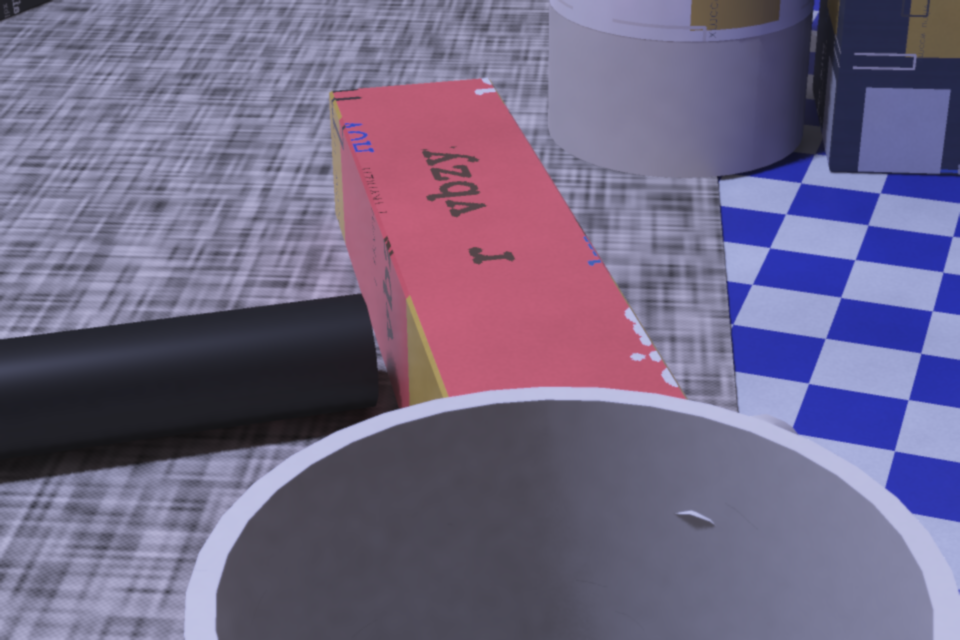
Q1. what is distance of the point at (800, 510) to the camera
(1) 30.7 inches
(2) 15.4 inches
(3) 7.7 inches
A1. 3

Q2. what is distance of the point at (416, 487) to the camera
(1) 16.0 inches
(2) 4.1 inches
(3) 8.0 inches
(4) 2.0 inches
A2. 3

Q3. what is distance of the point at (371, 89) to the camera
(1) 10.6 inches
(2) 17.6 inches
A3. 2

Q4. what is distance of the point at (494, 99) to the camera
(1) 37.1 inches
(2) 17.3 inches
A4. 2

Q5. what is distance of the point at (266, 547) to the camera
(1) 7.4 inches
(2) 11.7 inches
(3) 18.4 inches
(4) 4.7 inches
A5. 1

